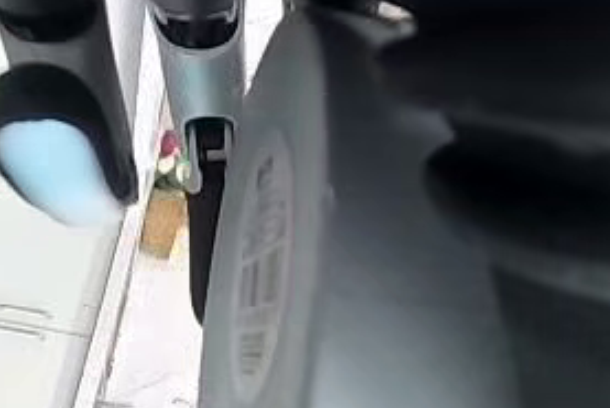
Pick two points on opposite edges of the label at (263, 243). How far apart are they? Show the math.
Physical size ≈ 3.7 cm
Opposite edges: (255, 398), (270, 136)
Apparent size = √((270 - 255)² + (398 - 136)²) = 262 px
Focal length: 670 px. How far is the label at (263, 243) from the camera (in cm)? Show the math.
Depth = focal length · physical size / apparent size = 670 · 3.7 / 262 = 9.5 cm
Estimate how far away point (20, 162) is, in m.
0.116
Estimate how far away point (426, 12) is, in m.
0.061
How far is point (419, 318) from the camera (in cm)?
7.4
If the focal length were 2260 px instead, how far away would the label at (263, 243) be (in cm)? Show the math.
Depth = focal length · physical size / apparent size = 2260 · 3.7 / 262 = 31.9 cm
